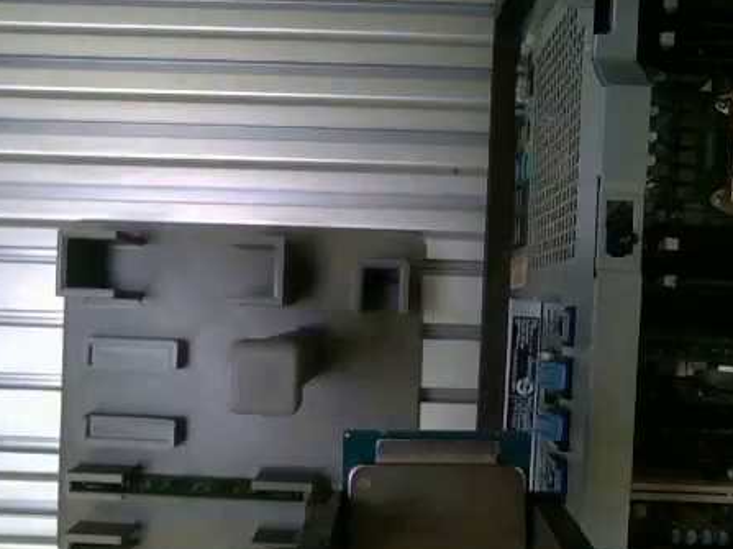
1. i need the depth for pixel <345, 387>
About 0.39 m.
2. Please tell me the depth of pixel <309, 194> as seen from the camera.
About 0.40 m.
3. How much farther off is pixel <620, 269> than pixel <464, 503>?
About 0.07 m.
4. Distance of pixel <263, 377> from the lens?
About 0.25 m.
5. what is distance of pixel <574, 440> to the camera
About 0.24 m.
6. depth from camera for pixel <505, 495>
About 0.15 m.
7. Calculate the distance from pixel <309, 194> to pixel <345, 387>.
About 0.12 m.
